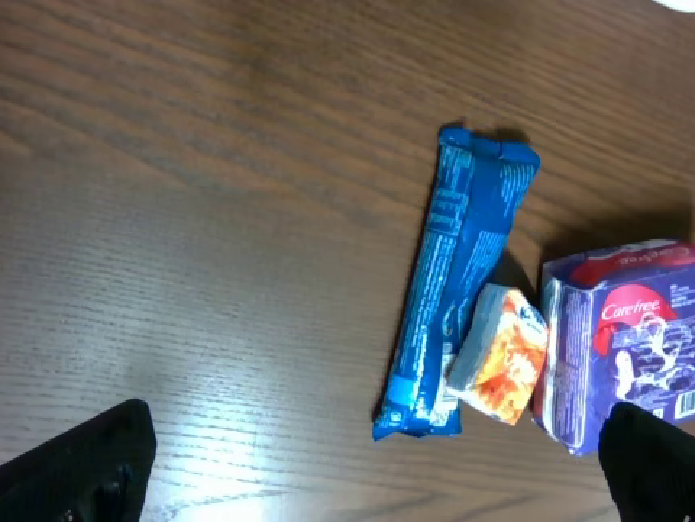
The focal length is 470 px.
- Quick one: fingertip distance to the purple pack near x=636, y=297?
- 24.2cm
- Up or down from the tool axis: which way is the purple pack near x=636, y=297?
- down
